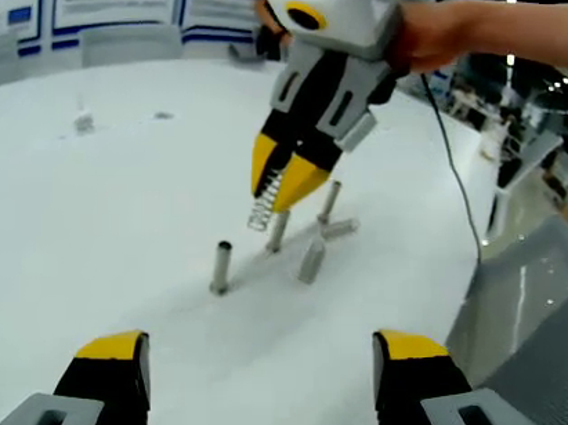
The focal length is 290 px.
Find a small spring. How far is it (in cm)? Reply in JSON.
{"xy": [261, 211], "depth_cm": 23.0}
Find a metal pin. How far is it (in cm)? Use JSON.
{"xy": [221, 257], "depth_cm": 22.7}
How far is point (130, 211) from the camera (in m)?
0.32
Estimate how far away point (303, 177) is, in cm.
19.5
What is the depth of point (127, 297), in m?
0.23
